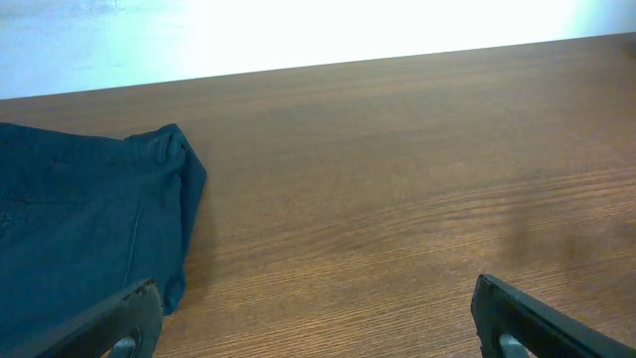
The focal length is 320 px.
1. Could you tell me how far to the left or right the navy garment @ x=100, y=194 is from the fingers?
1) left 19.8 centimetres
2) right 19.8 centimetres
1) left 19.8 centimetres
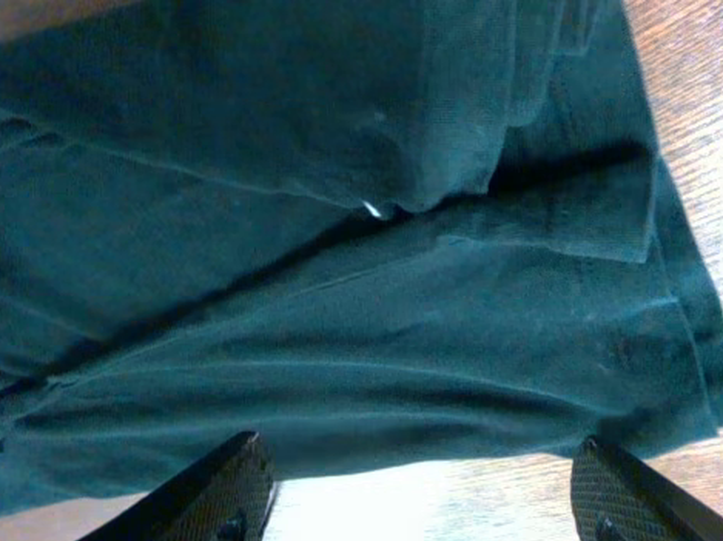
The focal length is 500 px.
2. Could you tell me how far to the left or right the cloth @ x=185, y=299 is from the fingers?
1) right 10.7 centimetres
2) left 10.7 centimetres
2) left 10.7 centimetres
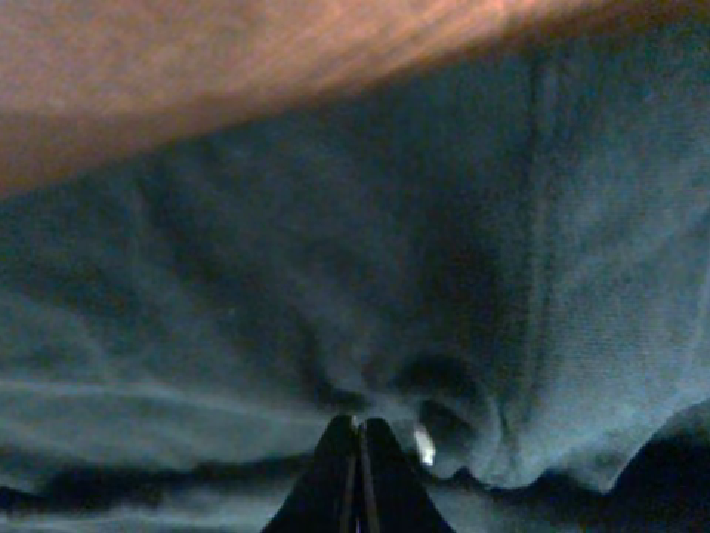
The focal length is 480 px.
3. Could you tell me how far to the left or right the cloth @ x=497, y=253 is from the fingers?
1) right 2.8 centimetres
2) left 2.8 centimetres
1) right 2.8 centimetres
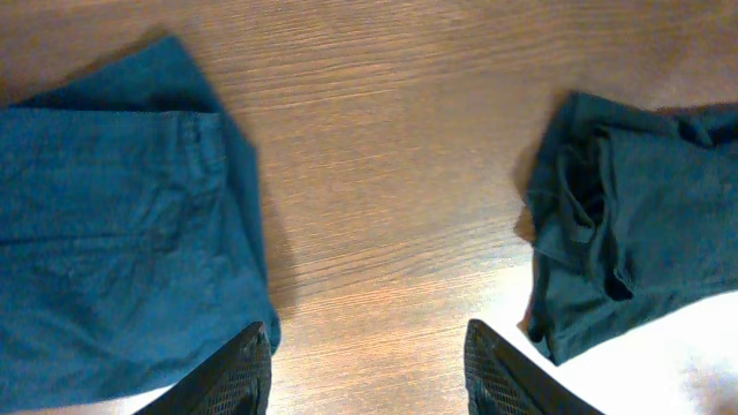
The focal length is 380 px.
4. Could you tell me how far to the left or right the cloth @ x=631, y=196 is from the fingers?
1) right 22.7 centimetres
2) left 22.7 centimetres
1) right 22.7 centimetres
